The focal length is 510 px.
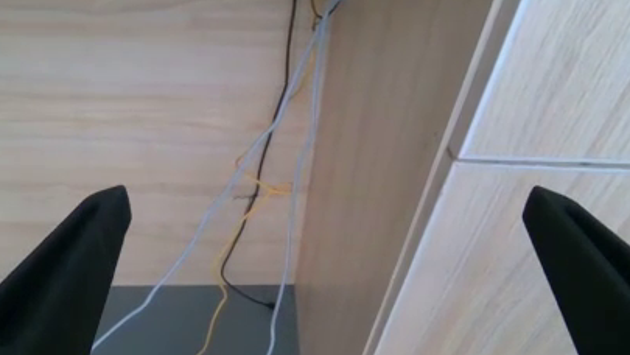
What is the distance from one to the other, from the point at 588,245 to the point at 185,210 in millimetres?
947

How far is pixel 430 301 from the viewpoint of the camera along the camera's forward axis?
0.460 m

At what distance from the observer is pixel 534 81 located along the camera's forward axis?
33.6cm

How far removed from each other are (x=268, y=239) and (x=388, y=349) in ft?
1.922

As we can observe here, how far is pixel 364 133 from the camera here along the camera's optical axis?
0.573 meters

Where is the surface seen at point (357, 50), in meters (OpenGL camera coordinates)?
(0.049, 0.144, -0.616)

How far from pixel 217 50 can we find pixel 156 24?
0.308ft

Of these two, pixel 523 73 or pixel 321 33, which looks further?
pixel 321 33

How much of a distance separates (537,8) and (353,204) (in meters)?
0.346

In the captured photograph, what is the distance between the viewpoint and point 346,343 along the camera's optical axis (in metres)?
0.635

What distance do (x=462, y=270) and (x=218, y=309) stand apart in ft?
2.568

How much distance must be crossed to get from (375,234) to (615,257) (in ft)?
1.358

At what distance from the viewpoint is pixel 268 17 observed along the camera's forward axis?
2.504 ft

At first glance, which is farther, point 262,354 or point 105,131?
point 262,354

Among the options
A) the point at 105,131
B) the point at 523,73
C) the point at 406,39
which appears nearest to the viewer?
the point at 523,73

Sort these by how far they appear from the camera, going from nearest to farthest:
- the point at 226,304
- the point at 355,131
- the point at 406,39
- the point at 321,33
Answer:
the point at 406,39
the point at 355,131
the point at 321,33
the point at 226,304

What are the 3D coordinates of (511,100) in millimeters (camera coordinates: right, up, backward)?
(127, 48, -344)

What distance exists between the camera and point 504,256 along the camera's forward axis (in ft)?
1.400

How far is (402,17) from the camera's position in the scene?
462mm

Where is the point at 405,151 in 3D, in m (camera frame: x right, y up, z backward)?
(0.076, 0.020, -0.443)

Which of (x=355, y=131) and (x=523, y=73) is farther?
(x=355, y=131)

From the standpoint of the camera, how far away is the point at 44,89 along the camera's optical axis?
0.810 metres

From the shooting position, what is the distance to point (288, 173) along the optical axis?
0.952 meters
